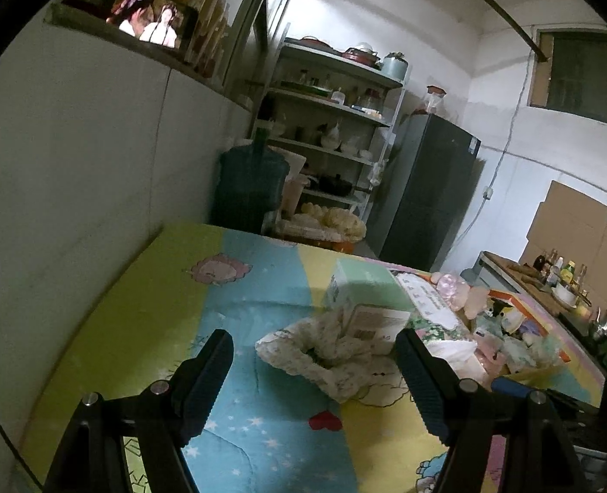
Operator: Determine whether the spot at pixel [502, 343] is positioned at a distance of less than 60 cm from the camera. Reply YES or NO.
Robot: YES
Operator: Distance from camera: which is greater, the spot at pixel [449, 253] or the spot at pixel [334, 382]?
Robot: the spot at pixel [449, 253]
Operator: From where the camera sits, does the spot at pixel [171, 197] lie nearer than the spot at pixel [161, 244]? Reply YES or NO.
Robot: NO
Operator: Report the point-to-point distance between the spot at pixel [334, 382] and the spot at pixel [171, 197].
Robot: 43.3 cm
Operator: How far away from the viewer does the spot at pixel [408, 262] sit?
Robot: 216.4 cm
Operator: Based on this photo, what's the distance between the spot at pixel [502, 343] and the spot at pixel [408, 262]?
Robot: 198.4 cm
